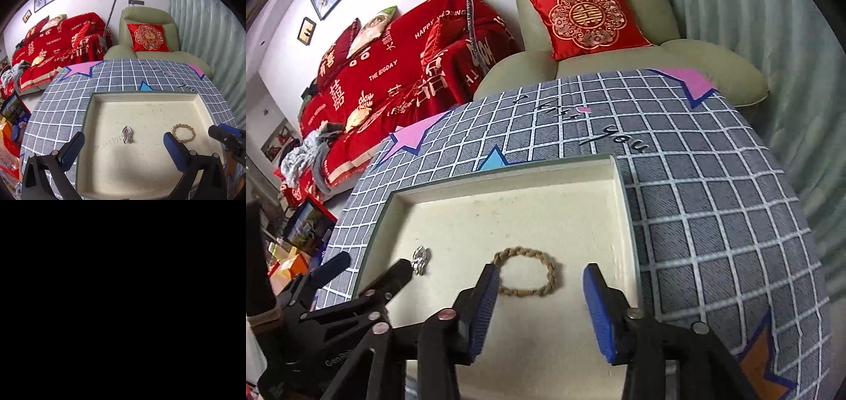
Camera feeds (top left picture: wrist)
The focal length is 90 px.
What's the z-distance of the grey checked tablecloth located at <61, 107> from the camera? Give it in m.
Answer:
approx. 0.227 m
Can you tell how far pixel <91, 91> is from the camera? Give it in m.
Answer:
approx. 0.265 m
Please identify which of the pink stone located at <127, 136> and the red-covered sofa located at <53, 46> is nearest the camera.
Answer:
the pink stone
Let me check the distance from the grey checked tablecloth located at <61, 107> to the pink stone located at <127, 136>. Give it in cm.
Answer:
approx. 19.8 cm
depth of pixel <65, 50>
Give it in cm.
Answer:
approx. 96.4 cm
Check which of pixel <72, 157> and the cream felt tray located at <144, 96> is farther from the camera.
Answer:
the cream felt tray located at <144, 96>
